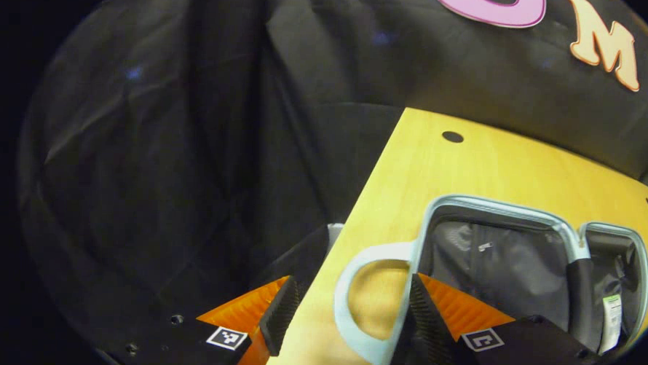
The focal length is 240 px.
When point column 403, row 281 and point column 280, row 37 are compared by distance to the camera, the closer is point column 403, row 281.
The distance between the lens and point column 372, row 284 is 234 mm.
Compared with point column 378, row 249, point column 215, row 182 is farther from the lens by 272 mm.
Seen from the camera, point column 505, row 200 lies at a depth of 311 mm.
